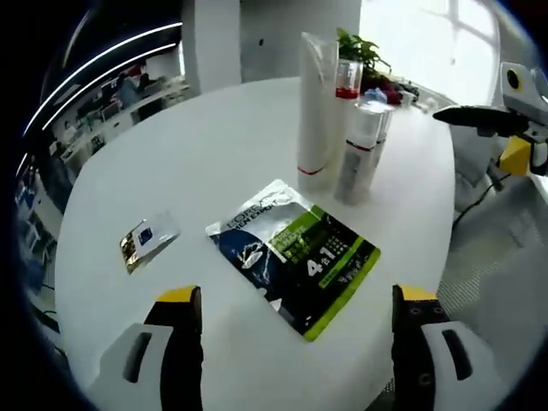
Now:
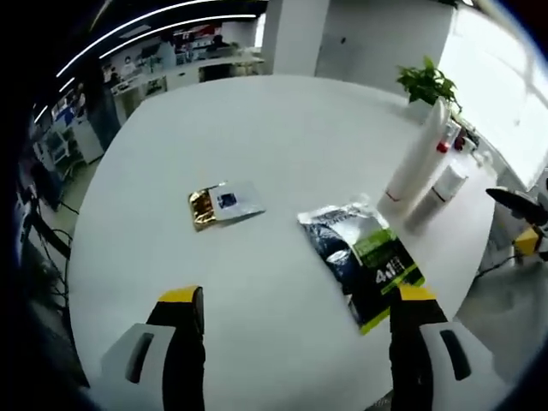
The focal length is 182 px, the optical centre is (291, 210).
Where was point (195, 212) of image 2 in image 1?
[126, 256]
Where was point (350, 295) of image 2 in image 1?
[279, 300]
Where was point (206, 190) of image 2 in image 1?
[131, 233]
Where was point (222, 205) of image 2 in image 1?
[142, 242]
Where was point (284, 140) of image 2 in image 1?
[196, 158]
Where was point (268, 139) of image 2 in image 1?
[181, 162]
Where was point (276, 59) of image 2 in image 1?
[200, 81]
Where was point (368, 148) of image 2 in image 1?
[285, 133]
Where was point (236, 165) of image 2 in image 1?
[153, 199]
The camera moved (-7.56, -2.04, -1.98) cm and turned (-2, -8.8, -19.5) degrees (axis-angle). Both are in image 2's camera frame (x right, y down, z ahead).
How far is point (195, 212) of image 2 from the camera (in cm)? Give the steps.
Match in image 1: (126, 256)
Lens distortion: too large to triangulate
Estimated depth ≈ 21.1 cm
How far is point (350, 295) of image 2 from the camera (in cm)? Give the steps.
Match in image 1: (279, 300)
Lens distortion: too large to triangulate
Estimated depth ≈ 16.9 cm
